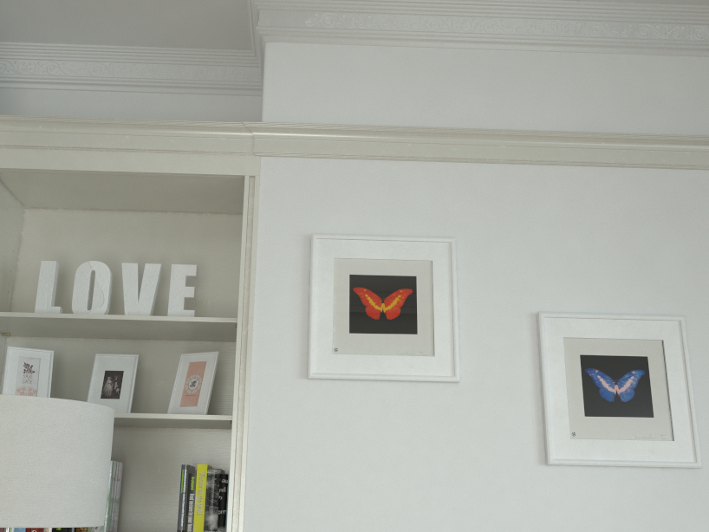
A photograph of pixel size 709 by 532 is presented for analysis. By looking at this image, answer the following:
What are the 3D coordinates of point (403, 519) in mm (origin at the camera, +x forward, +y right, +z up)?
(2389, 152, -788)

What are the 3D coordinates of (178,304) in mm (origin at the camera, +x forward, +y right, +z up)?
(2658, -616, -135)

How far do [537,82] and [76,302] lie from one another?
6.06 feet

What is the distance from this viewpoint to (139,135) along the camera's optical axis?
2695mm

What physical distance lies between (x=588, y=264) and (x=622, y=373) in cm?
39

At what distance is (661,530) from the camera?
2437 millimetres

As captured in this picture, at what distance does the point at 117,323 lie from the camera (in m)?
2.61

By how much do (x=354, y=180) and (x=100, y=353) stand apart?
1.09 metres

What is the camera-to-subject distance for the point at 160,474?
108 inches

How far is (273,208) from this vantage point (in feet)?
8.74

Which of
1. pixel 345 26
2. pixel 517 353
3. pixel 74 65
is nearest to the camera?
pixel 517 353

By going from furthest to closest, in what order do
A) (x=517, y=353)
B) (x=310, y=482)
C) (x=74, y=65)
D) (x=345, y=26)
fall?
1. (x=74, y=65)
2. (x=345, y=26)
3. (x=517, y=353)
4. (x=310, y=482)

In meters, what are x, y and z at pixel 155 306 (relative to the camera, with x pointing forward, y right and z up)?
(2.91, -0.76, -0.15)

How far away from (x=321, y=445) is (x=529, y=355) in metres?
0.75

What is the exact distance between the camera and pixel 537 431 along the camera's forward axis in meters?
2.50

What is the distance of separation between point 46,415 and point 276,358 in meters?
0.97

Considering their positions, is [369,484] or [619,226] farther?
[619,226]

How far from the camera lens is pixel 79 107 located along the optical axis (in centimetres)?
316

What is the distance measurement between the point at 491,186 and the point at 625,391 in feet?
2.69

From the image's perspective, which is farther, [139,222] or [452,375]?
[139,222]

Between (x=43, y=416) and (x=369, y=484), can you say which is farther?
(x=369, y=484)

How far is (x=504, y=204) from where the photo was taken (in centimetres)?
273

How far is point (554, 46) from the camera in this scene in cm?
292
